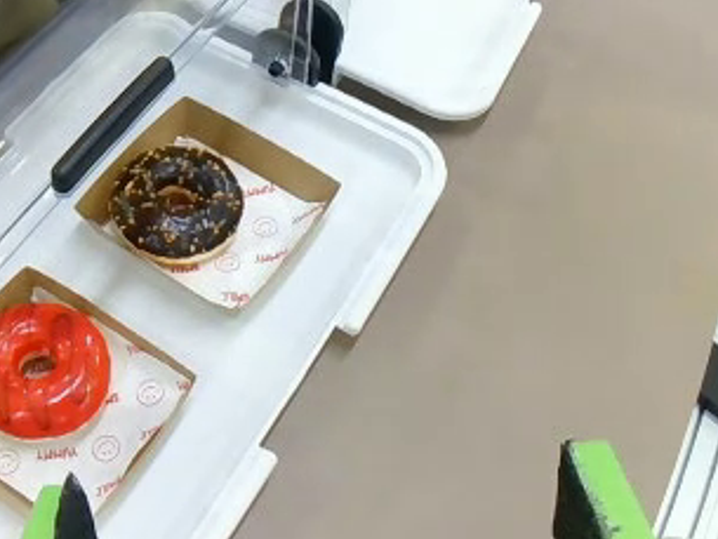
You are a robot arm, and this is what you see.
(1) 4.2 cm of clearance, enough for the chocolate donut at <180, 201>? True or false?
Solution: False.
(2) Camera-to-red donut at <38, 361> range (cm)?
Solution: 52.0 cm.
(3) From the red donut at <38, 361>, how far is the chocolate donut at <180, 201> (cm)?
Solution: 15.2 cm.
